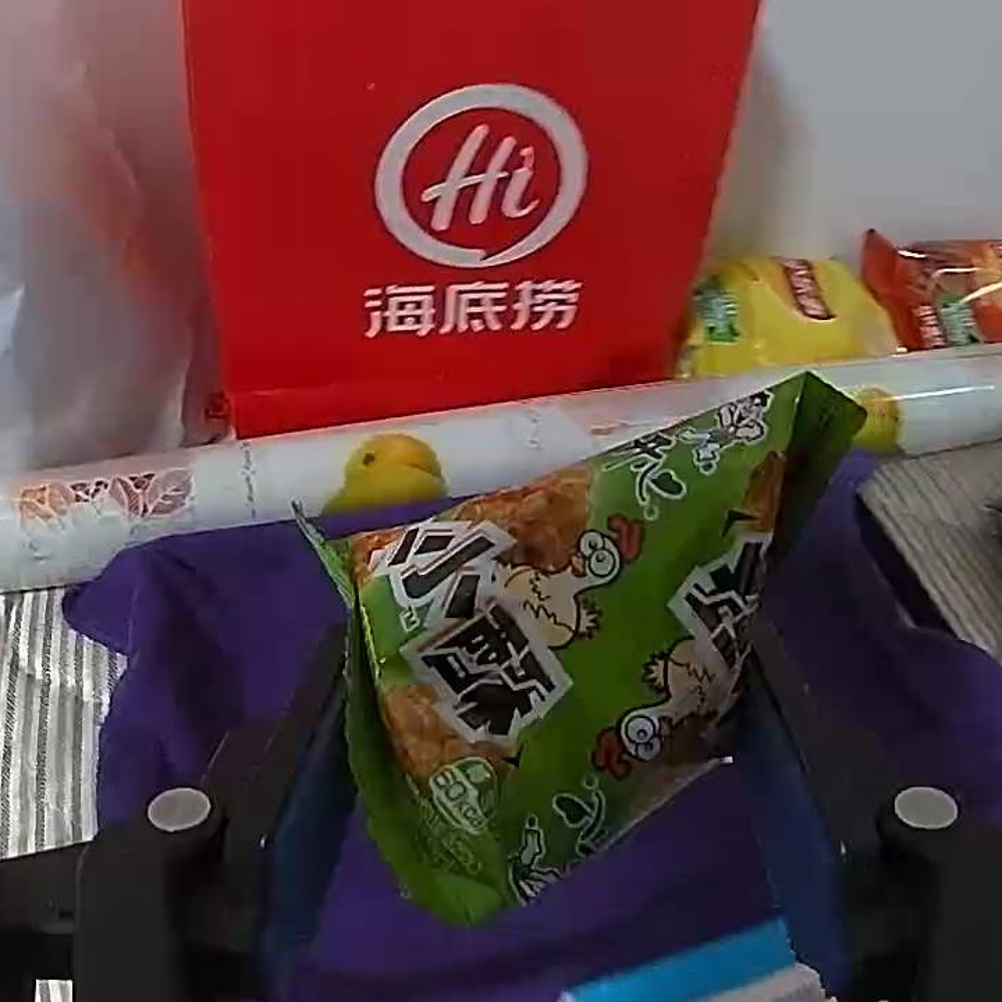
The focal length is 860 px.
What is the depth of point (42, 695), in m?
0.30
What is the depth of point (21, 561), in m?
0.30
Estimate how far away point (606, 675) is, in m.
0.10
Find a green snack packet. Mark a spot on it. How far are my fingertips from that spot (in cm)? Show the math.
Where the fingertips would meet: at (548, 649), depth ≈ 13.1 cm
Green snack packet: at (551, 638), depth ≈ 9.7 cm
Ahead = object depth - fingertip depth = 9.7 - 13.1 = -3.4 cm
Right of the fingertips ≈ 0.0 cm
Down from the fingertips ≈ -1.0 cm
Distance = sqrt(ahead^2 + right^2 + down^2) = sqrt((-3.4)^2 + 0.0^2 + (-1.0)^2) = 3.5 cm
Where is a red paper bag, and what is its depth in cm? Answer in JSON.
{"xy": [466, 91], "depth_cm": 30.1}
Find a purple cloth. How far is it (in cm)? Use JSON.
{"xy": [219, 618], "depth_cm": 32.3}
